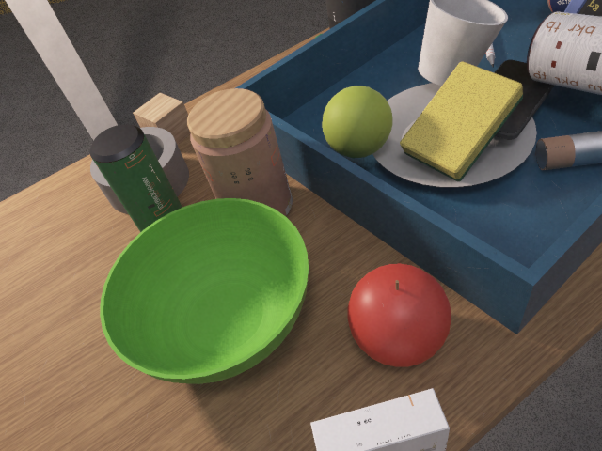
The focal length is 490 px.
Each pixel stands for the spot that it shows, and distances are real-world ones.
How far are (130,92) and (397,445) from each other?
85.13 inches

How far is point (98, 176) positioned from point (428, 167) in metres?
0.377

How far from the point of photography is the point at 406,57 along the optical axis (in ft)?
2.292

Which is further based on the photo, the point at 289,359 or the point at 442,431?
the point at 289,359

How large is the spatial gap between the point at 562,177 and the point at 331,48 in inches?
12.82

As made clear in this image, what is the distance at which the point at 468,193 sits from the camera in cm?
51.8

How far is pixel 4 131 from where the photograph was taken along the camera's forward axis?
7.068 ft

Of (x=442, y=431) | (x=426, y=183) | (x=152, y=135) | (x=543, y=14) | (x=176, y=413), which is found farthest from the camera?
(x=543, y=14)

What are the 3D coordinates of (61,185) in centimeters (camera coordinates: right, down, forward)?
(-31.5, -5.3, 64.9)

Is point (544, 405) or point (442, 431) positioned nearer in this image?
point (442, 431)

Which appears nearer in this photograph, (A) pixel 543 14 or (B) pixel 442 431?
(B) pixel 442 431

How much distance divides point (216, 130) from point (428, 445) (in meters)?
0.305

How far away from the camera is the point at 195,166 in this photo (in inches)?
24.70

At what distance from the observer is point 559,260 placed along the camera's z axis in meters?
0.372

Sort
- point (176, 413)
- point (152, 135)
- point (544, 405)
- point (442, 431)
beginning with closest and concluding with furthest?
point (442, 431) < point (176, 413) < point (152, 135) < point (544, 405)

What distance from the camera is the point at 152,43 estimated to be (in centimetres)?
244.7

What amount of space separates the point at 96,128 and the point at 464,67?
61.62 inches

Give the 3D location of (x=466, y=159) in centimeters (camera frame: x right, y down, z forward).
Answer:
(16.4, -6.6, 48.9)

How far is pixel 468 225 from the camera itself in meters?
0.491

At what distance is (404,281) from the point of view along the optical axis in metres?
0.378

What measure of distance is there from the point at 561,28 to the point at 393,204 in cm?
27.4

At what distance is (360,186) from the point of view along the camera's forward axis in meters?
0.467

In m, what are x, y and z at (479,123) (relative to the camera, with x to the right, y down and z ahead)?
(0.179, -0.103, 0.495)
